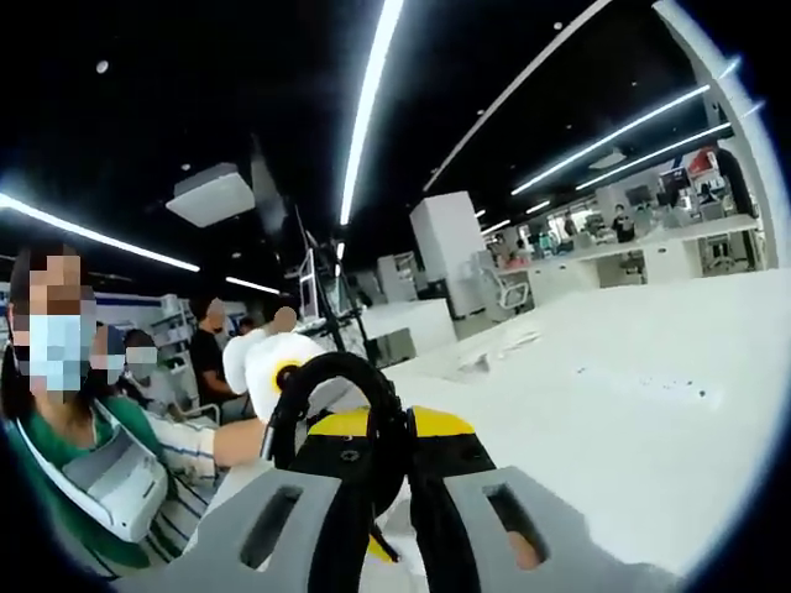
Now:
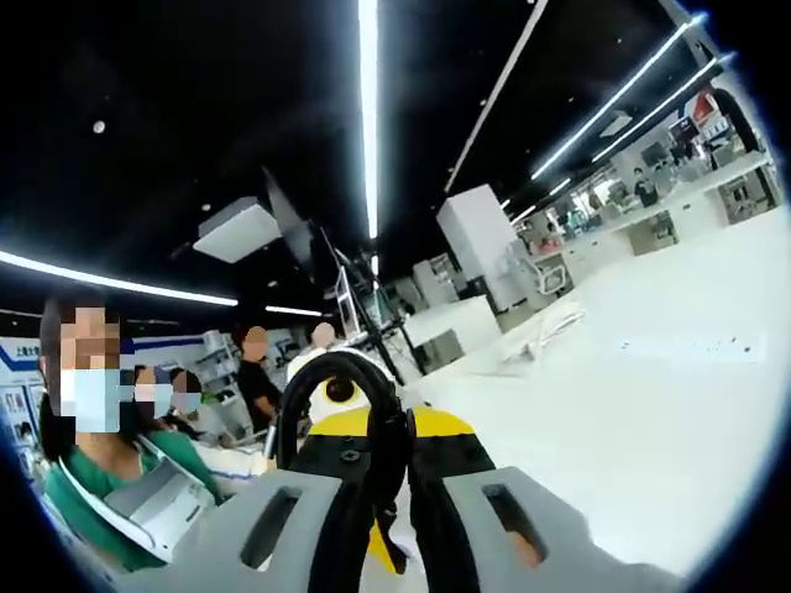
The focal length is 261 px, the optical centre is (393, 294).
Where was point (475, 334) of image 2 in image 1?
[430, 335]
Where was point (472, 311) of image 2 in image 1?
[430, 313]
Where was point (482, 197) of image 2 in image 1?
[459, 202]
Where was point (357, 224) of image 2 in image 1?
[331, 208]
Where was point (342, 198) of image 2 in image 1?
[321, 180]
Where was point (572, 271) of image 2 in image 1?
[536, 290]
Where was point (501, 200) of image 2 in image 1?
[476, 209]
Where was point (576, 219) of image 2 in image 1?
[547, 240]
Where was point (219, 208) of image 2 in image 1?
[198, 169]
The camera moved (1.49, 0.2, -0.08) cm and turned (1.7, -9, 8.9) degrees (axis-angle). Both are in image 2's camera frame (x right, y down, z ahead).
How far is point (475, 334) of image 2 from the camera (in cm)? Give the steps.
In image 1: (430, 335)
Lens distortion: small
Corrected for the turn = (430, 335) rotated by (-1.7, 9, -8.9) degrees = (480, 335)
Shift in x = 480 - 475 = 5 px, too small to triangulate
Depth: about 206.2 cm
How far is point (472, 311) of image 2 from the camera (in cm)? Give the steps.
In image 1: (430, 313)
Lens distortion: small
Corrected for the turn = (430, 313) rotated by (-1.7, 9, -8.9) degrees = (476, 312)
Shift in x = 476 - 472 = 4 px, too small to triangulate
Depth: about 209.6 cm
